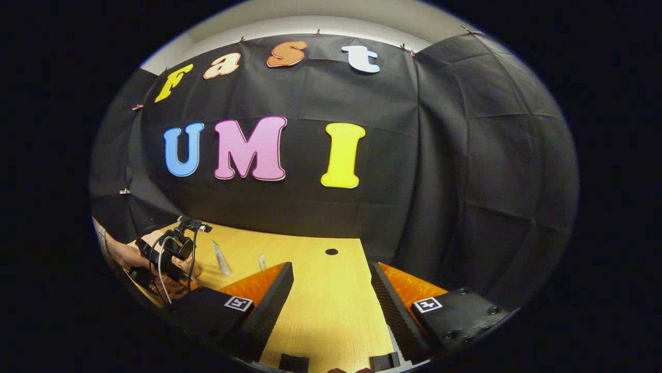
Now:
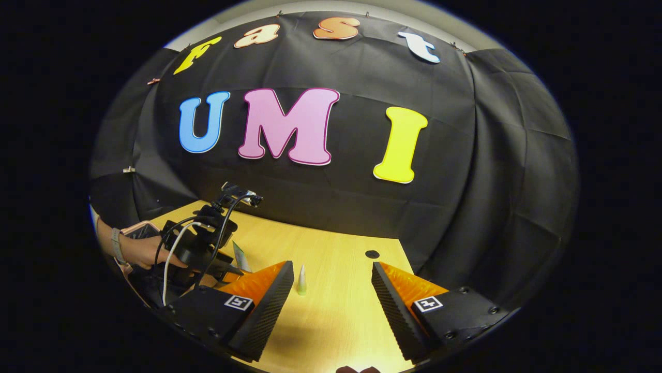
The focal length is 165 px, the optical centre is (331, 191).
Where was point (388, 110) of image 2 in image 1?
[327, 127]
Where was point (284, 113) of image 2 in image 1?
[246, 140]
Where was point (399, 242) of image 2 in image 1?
[360, 241]
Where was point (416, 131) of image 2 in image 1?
[354, 141]
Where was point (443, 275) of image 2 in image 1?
[411, 269]
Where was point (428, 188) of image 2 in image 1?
[377, 189]
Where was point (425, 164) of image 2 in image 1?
[369, 169]
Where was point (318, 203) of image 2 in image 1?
[282, 212]
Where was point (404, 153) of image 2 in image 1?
[346, 162]
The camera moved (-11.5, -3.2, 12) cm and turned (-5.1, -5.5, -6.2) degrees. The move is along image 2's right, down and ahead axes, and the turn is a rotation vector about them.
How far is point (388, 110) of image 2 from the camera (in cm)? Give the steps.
Match in image 1: (327, 127)
Lens distortion: too large to triangulate
Depth by eye ≈ 49.2 cm
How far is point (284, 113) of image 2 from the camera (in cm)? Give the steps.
Match in image 1: (246, 140)
Lens distortion: too large to triangulate
Depth by eye ≈ 51.4 cm
